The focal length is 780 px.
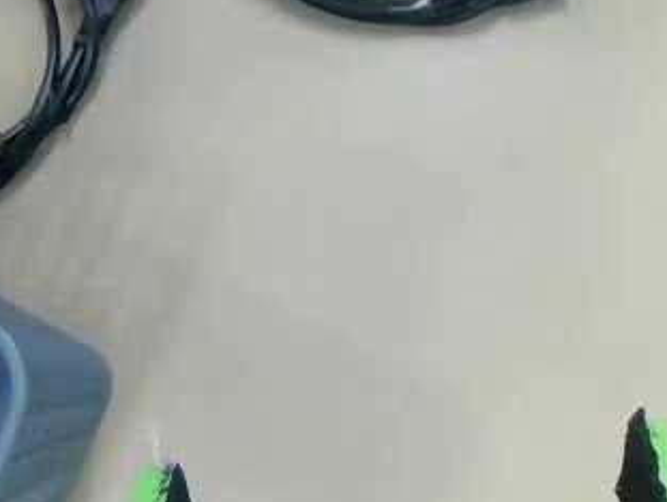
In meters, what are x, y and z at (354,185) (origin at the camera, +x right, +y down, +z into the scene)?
(0.010, -0.030, 0.354)

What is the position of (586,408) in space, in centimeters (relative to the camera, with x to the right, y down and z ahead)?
(11.6, 7.1, 33.9)

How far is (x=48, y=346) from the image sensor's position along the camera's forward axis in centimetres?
27.7

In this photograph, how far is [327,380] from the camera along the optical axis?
0.343 metres

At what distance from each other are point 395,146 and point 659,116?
0.133 metres

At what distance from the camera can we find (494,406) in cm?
34.0

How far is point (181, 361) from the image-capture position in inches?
13.56

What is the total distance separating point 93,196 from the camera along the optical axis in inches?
13.99

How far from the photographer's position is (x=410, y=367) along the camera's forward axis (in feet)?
1.125

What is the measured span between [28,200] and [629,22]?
310 millimetres

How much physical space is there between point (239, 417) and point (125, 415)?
53 millimetres

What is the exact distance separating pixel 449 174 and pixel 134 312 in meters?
0.157

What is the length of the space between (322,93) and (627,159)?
148mm

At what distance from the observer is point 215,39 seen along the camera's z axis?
0.365 m

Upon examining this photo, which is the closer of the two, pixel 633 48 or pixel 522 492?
pixel 522 492

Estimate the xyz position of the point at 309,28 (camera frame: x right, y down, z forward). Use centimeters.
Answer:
(-1.1, -10.7, 36.4)

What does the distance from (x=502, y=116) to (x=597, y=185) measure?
2.16 inches

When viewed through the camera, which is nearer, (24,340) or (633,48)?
(24,340)

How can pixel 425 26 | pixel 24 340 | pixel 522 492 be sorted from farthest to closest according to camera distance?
pixel 425 26 → pixel 522 492 → pixel 24 340

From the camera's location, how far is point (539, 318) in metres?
0.345

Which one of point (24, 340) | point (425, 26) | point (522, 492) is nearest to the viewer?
point (24, 340)

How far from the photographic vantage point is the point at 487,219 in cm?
35.1

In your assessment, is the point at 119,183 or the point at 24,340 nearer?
the point at 24,340
